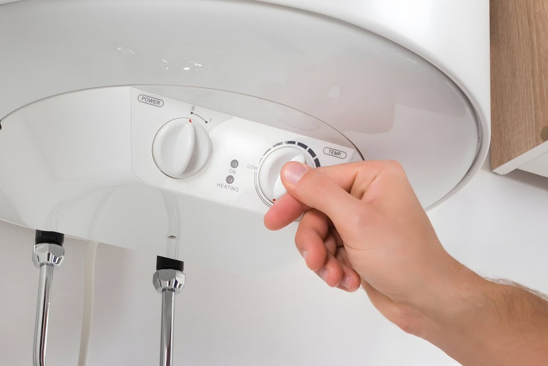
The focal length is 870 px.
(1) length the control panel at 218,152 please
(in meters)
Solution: 0.170
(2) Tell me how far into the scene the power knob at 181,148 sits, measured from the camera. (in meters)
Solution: 0.635
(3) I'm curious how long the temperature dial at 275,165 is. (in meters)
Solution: 0.050
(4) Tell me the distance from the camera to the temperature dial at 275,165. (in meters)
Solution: 0.654
